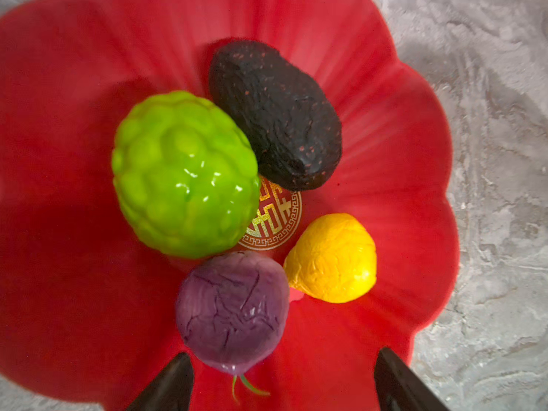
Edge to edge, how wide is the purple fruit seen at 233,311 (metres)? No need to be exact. 0.05
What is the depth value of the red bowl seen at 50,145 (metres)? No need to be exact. 0.11
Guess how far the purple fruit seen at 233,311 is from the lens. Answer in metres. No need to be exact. 0.11
